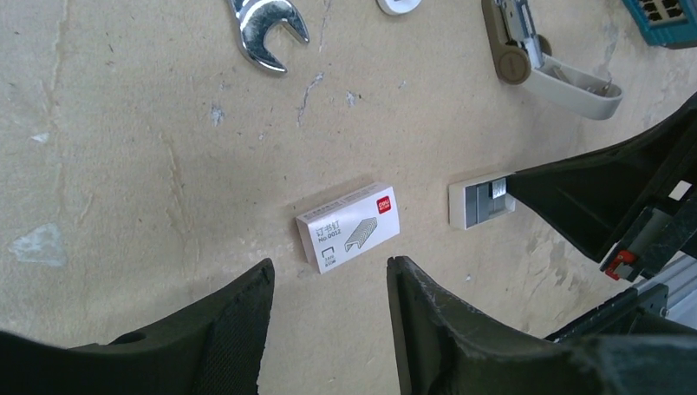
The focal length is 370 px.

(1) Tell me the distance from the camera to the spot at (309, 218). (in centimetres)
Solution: That's 18.8 centimeters.
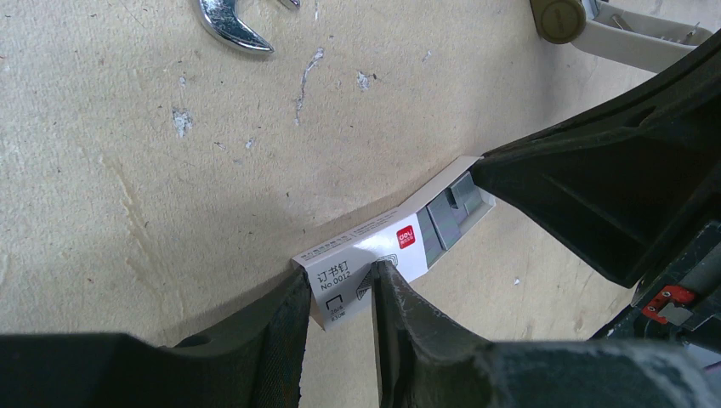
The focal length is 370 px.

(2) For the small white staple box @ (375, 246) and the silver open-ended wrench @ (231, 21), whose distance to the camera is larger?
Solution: Farther: the small white staple box
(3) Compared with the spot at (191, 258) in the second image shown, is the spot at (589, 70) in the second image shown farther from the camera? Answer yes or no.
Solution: yes
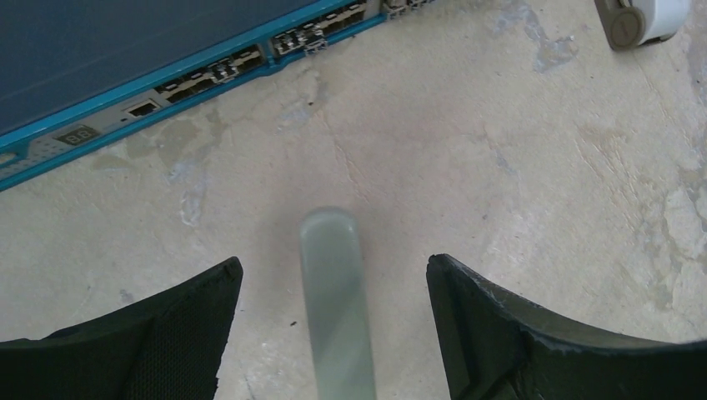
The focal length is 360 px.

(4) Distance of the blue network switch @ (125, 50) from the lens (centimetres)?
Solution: That's 17.2 centimeters.
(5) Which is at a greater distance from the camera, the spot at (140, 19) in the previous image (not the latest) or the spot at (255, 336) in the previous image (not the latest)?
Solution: The spot at (140, 19) in the previous image (not the latest) is farther.
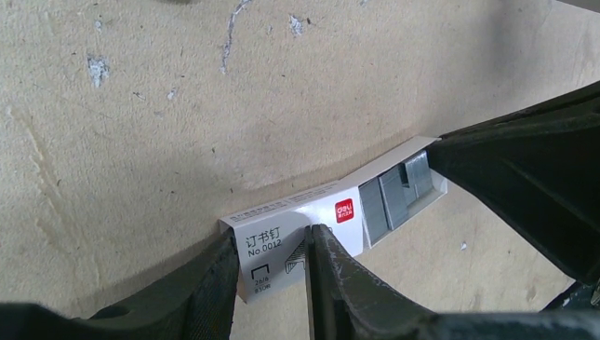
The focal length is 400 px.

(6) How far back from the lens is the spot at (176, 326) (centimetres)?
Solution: Depth: 6.8 centimeters.
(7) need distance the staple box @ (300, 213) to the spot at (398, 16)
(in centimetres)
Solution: Just about 9.9 centimeters.
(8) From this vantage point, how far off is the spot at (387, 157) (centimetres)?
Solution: The spot at (387, 157) sits about 18.1 centimeters away.
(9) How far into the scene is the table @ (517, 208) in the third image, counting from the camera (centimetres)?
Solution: 22.0 centimeters or so.
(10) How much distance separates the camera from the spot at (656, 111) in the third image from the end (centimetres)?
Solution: Close to 10.4 centimeters.
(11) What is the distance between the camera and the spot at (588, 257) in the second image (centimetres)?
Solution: That's 14.6 centimeters.
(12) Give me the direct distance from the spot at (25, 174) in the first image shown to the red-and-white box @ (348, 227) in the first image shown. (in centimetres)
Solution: Around 13.4 centimeters, point to point.
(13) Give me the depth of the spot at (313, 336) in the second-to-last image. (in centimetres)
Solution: Its depth is about 16.0 centimeters.
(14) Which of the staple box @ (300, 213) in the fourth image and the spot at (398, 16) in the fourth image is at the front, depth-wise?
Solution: Looks like the staple box @ (300, 213) in the fourth image.
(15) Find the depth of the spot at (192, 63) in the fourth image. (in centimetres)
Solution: Around 13.1 centimeters.
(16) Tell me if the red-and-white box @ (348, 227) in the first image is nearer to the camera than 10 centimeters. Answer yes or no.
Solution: no
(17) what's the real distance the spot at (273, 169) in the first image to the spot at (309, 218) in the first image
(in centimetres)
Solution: I get 3.0 centimeters.
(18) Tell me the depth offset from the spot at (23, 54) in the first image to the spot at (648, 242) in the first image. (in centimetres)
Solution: By about 5.6 centimeters.
